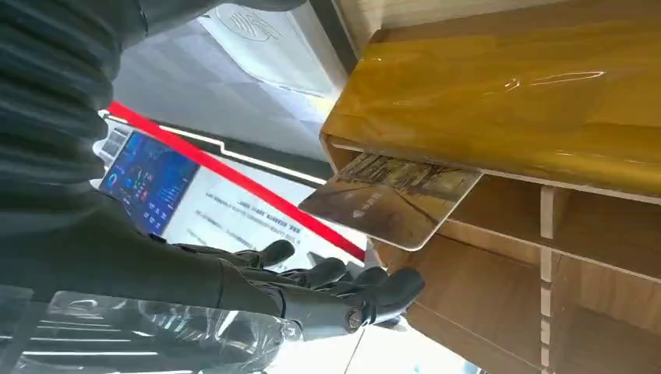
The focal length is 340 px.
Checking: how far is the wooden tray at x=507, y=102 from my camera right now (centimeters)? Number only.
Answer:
11.3
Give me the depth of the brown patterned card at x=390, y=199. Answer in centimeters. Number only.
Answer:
11.5
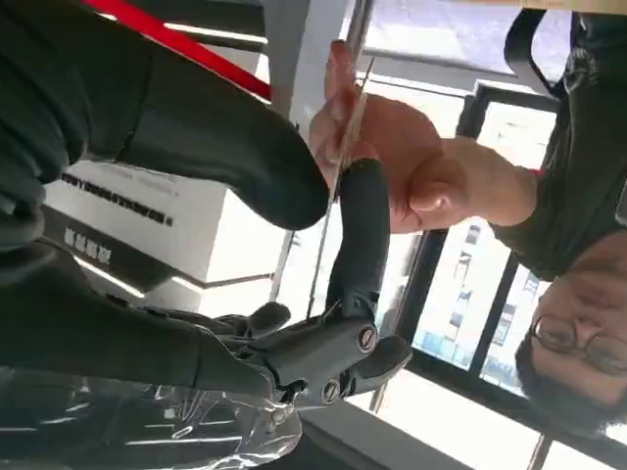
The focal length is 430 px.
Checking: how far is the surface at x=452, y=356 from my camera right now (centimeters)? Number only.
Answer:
341.8
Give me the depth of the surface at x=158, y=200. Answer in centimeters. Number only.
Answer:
341.8
